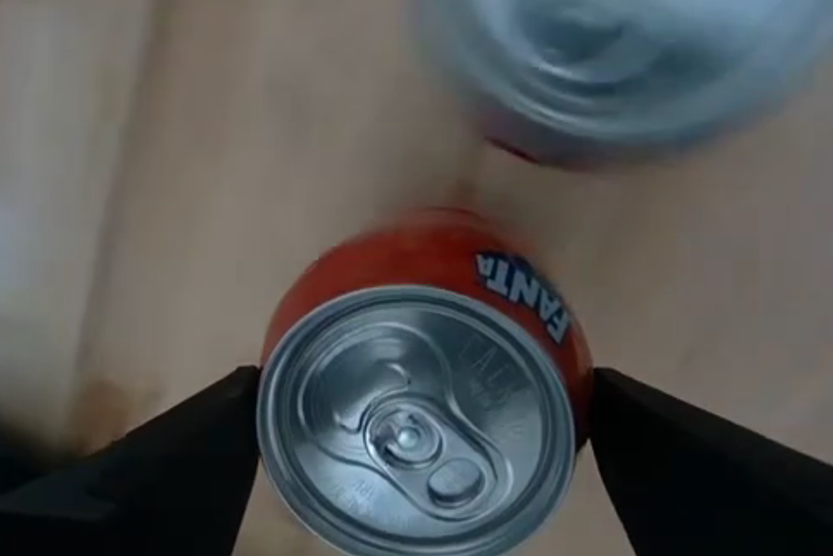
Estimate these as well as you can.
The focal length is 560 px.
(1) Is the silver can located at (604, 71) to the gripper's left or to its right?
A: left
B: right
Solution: B: right
